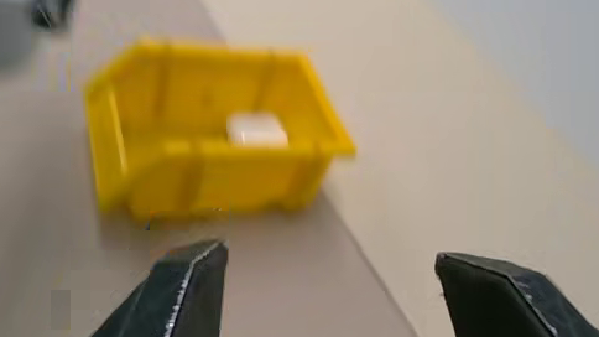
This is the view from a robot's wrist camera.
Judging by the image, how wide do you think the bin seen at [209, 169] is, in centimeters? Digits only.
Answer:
12.4
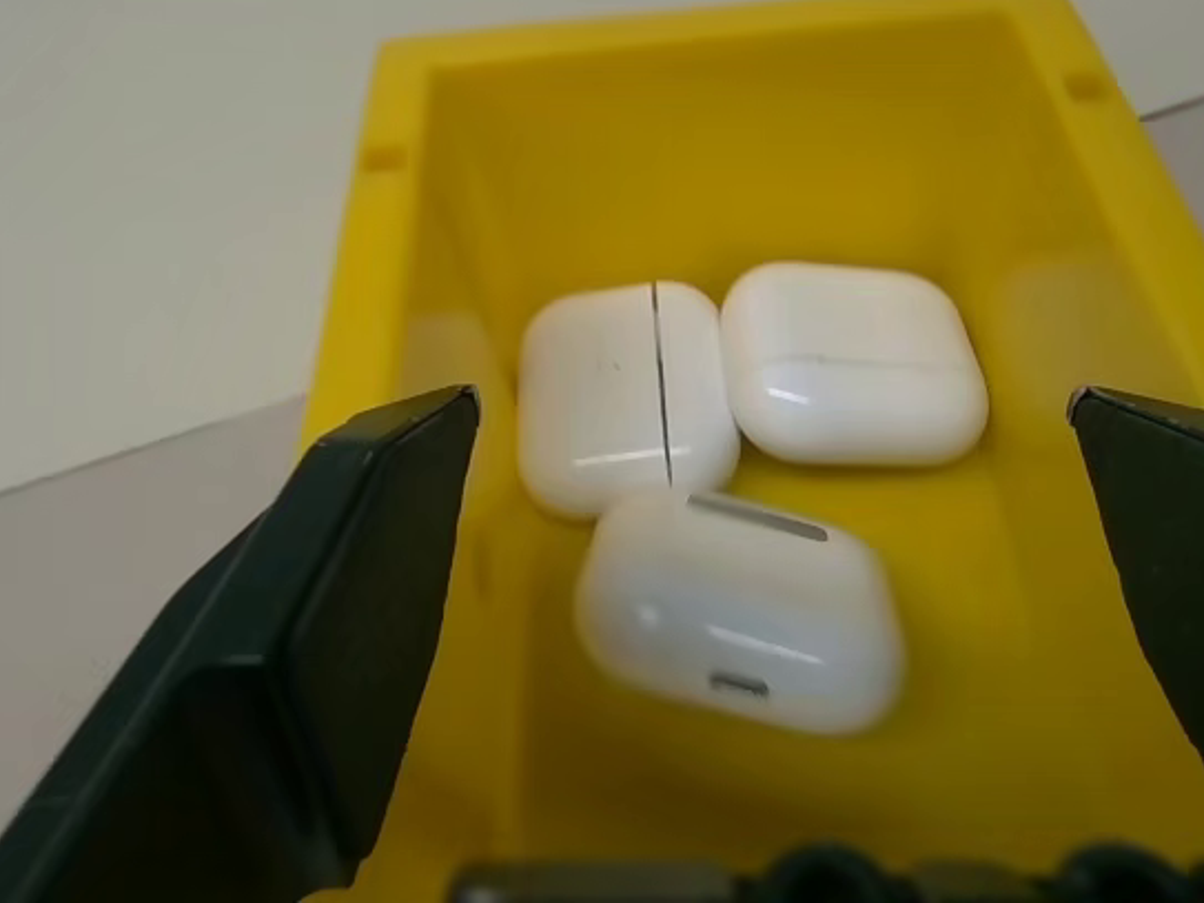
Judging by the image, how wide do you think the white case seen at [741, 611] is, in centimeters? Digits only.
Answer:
3.4
